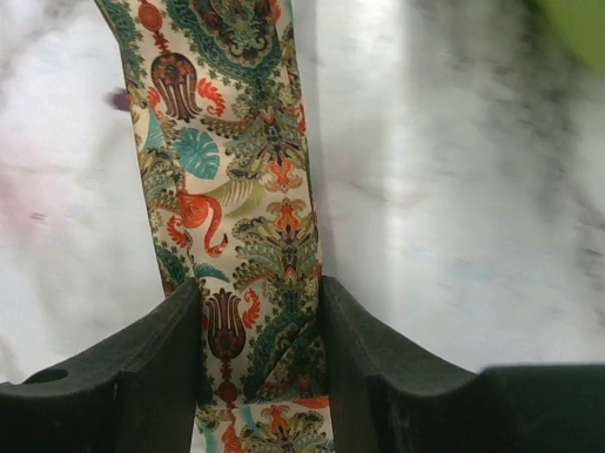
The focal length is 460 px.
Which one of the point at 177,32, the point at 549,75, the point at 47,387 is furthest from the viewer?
the point at 549,75

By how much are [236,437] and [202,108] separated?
0.103m

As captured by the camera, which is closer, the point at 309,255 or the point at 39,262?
the point at 309,255

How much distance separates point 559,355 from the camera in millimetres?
155

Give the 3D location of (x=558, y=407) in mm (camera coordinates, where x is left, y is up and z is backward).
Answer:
(-18, -13, -33)

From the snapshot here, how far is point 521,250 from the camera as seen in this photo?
14.8cm

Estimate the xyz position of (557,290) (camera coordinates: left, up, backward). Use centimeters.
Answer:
(-8.1, -2.1, -15.0)

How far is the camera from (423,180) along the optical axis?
144 mm

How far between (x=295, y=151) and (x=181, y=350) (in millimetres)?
60

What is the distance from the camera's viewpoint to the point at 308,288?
13.2 centimetres

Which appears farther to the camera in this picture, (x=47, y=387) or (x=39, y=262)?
(x=39, y=262)

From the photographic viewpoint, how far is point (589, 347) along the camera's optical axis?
0.154 m

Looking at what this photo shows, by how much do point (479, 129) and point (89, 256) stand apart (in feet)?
0.432

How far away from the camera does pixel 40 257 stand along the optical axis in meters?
0.153

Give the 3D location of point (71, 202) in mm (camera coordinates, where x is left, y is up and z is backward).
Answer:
(77, 8, -149)

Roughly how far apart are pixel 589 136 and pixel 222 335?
0.123 meters

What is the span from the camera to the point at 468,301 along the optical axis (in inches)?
5.97

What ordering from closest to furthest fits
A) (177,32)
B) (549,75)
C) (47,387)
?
(47,387) < (177,32) < (549,75)

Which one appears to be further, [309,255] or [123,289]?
[123,289]

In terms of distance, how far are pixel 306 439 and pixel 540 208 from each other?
4.11 inches

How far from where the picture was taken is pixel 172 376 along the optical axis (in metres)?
0.092

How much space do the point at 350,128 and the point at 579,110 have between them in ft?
0.221

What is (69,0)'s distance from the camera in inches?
5.35
